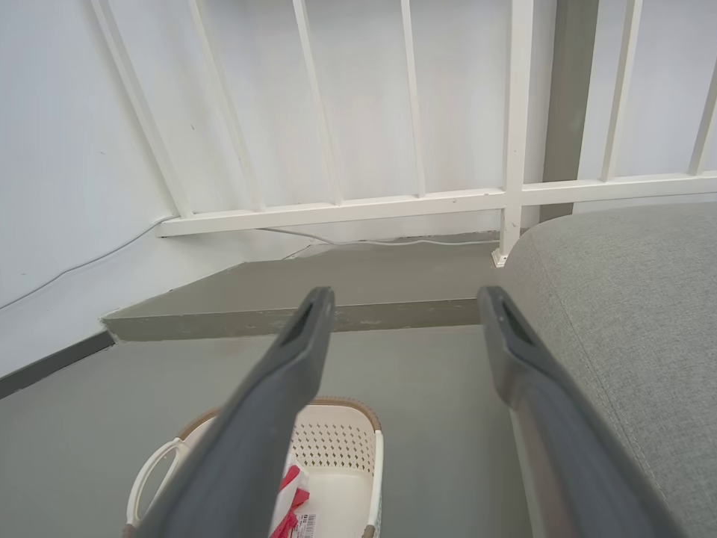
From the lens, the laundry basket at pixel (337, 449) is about 550 mm away.
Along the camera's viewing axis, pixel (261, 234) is 1104 mm out.
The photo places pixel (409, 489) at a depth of 523 mm.
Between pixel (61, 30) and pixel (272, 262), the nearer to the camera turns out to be pixel (61, 30).
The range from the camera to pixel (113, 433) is 726 mm.
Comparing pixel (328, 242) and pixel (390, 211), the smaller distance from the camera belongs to pixel (390, 211).
